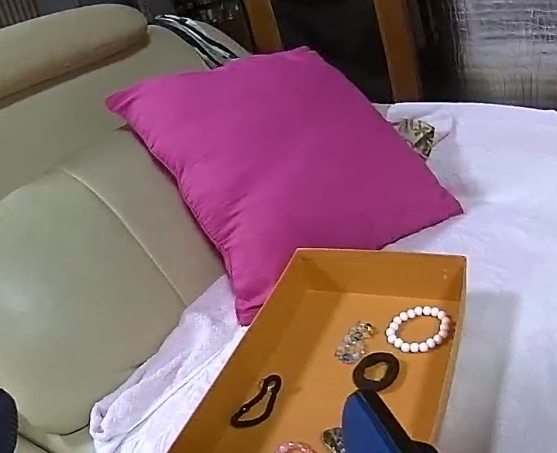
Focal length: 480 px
How much distance separates the camera from the surface at (403,218)? Use centimeters. Just the number. 64.8
What's the camera depth reading for the surface at (479,151)? Use centimeters. Just the number. 79.0
Which would the camera see as farther away: the surface at (489,26) or the surface at (479,247)? surface at (489,26)
